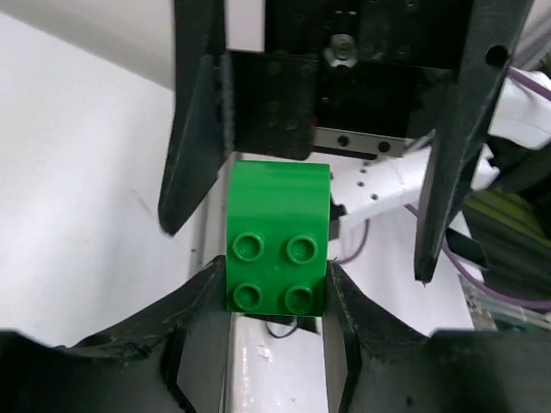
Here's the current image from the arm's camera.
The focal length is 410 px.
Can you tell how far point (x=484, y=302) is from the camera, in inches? approximately 31.5 in
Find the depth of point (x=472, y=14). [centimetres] approximately 13.3 cm
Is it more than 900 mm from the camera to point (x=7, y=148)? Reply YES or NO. NO
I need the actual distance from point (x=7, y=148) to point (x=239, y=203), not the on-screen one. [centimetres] approximately 43.7 cm
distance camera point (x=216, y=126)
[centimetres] approximately 17.7 cm
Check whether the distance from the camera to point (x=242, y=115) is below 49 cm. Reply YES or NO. YES
